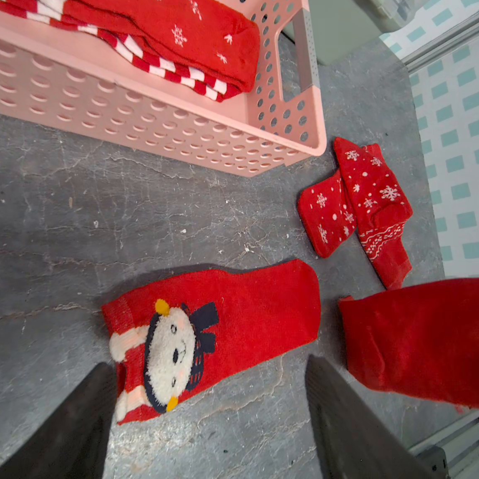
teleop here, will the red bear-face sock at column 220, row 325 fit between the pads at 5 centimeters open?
No.
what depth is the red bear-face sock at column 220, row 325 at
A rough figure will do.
About 23 centimeters.
